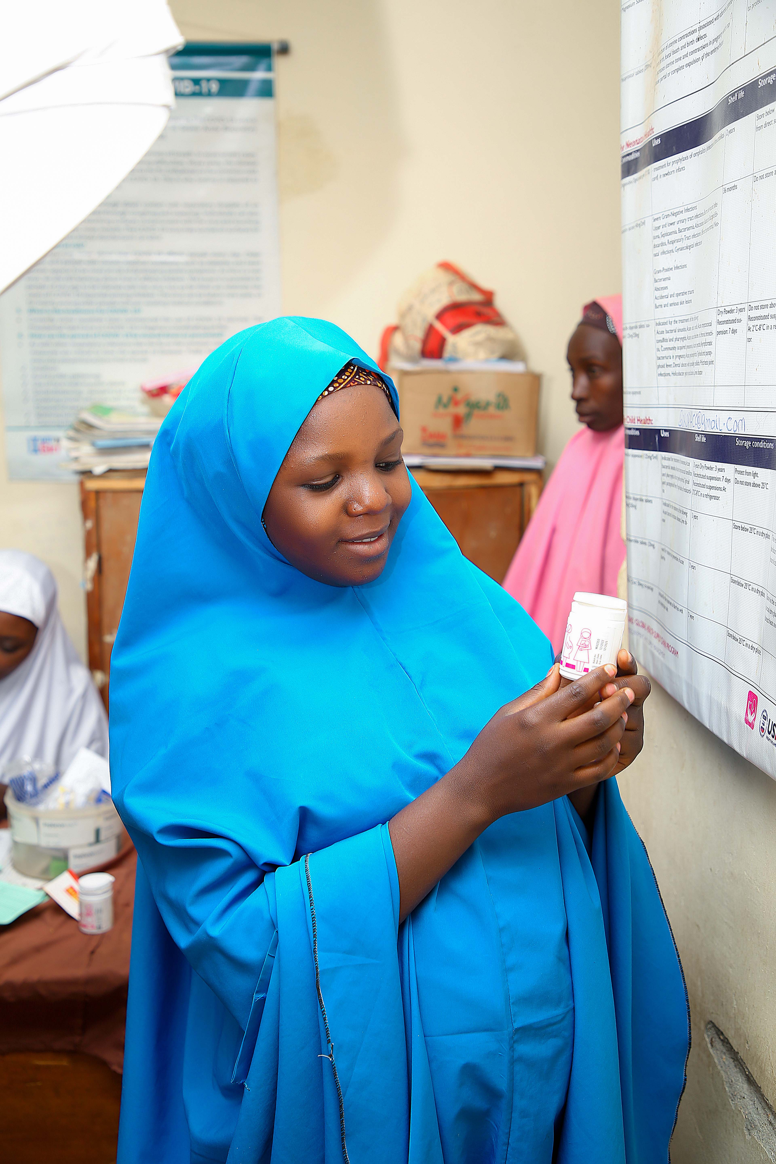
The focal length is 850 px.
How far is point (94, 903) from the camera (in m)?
1.69
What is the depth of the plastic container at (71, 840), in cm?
181.5
